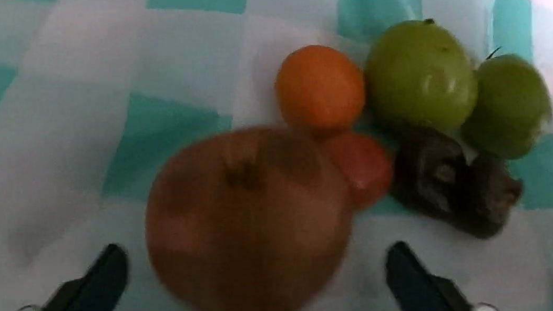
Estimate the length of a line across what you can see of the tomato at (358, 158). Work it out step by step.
Physical span ≈ 3.2 cm
Edges: (344, 132), (381, 198)
Span in the image = √((381 - 344)² + (198 - 132)²) = 76 px
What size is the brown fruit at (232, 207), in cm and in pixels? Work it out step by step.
Physical span ≈ 5.6 cm
Edges: (179, 150), (316, 296)
Span in the image = √((316 - 179)² + (296 - 150)²) = 200 px
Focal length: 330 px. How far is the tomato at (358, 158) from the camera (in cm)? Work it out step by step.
Depth = focal length × physical span / span in the image = 330 × 3.2 / 76 = 13.9 cm
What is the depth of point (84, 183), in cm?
12.4
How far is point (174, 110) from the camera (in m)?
0.156
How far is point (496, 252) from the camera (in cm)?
12.4
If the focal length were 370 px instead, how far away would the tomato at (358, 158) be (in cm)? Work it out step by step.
Depth = focal length × physical span / span in the image = 370 × 3.2 / 76 = 15.6 cm
